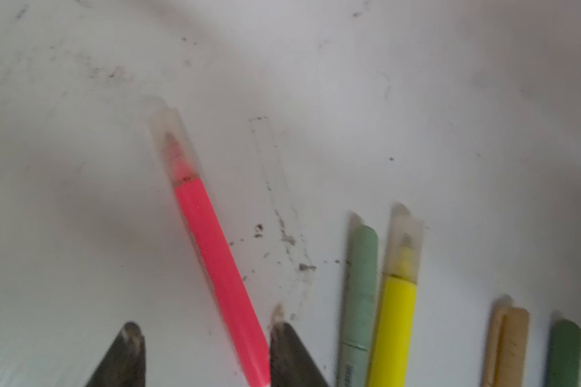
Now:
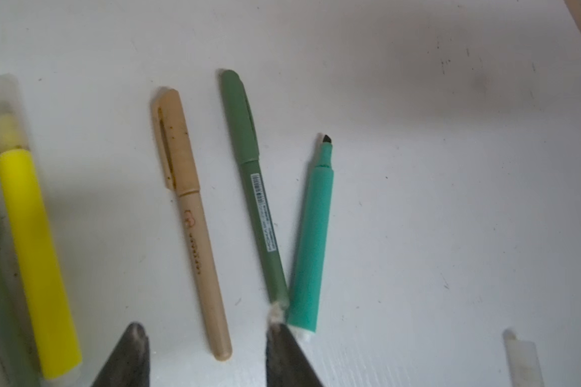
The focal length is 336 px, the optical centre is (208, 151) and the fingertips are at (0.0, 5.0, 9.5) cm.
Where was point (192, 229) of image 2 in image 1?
out of view
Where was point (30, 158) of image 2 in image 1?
[414, 296]
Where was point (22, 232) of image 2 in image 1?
[392, 355]
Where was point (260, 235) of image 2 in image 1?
out of view
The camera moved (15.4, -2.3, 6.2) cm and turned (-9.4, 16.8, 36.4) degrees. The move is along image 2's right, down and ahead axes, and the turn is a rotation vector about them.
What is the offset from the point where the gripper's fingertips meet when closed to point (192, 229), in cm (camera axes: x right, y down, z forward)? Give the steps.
In image 1: out of view, so can't triangulate
Depth by eye ~ 17.8 cm
Right of the camera ~ -0.8 cm
Down from the camera ~ 3.9 cm
From the fingertips = (right, down, depth) - fingertips = (-0.8, 3.9, 17.8) - (0.0, 5.0, 9.5) = (-0.8, -1.1, 8.3) cm
Is that point where the fingertips would close? no
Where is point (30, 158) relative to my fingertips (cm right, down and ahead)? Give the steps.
In image 1: (414, 296)
Lens distortion: small
Corrected for the turn = (414, 296) rotated by (9.4, -16.8, -36.4) degrees = (319, 126)
Parallax in x = 319 - 30 = 289 px
Pixels from centre = 319 - 208 = 111 px
Depth = (focal length * move right - pixels from centre * move ahead) / parallax = (336 * 15.4 - 111 * 6.2) / 289 = (5174.4 - 688.2) / 289 = 4486.2 / 289 = 15.5 cm
Right of the camera = (x - centre x) * depth / focal length = (30 - 208) * 15.5 / 336 = -8.2 cm
Down from the camera = (y - centre y) * depth / focal length = (158 - 151) * 15.5 / 336 = 0.3 cm
From the fingertips = (right, down, depth) - fingertips = (-8.2, 0.3, 15.5) - (0.0, 5.0, 9.5) = (-8.2, -4.7, 6.0) cm
Is that point where the fingertips would close? no
